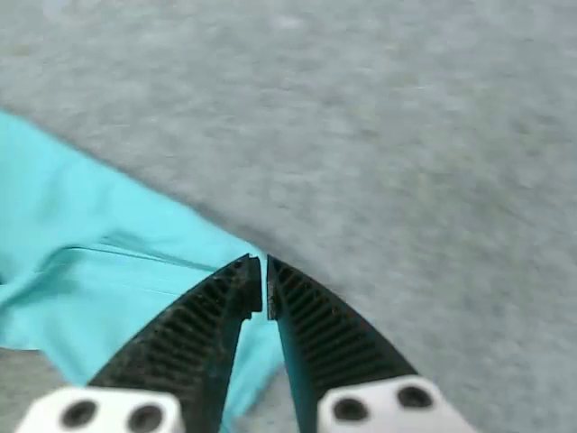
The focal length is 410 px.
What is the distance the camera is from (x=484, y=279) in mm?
271

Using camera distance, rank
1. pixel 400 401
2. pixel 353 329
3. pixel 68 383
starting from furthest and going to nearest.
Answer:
1. pixel 68 383
2. pixel 353 329
3. pixel 400 401

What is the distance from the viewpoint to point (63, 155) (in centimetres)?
24.6

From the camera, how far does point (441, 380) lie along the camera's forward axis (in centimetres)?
26.6

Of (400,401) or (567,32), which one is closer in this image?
(400,401)

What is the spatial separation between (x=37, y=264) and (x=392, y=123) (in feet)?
0.769

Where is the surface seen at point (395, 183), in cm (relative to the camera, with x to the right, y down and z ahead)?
(7.2, -1.7, 26.6)

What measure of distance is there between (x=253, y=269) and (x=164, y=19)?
195 millimetres

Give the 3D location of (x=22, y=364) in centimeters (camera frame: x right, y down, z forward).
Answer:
(-15.3, 9.1, 24.1)

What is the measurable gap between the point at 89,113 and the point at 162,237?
0.285 ft

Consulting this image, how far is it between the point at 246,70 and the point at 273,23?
35mm

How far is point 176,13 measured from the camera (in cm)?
25.5

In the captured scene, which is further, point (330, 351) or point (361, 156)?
point (361, 156)

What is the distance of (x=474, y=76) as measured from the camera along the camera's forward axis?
0.272 metres

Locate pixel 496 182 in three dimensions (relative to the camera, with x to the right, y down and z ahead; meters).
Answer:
(0.141, -0.018, 0.273)

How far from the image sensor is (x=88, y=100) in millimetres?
249

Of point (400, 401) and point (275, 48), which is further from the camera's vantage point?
point (275, 48)

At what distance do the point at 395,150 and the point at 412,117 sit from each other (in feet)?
0.079

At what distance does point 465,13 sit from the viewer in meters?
0.272

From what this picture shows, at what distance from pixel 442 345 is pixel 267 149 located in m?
0.170

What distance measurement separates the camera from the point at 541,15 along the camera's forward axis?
277 millimetres

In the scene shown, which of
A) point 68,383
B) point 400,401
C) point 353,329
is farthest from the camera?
point 68,383

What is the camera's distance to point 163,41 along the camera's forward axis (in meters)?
0.254
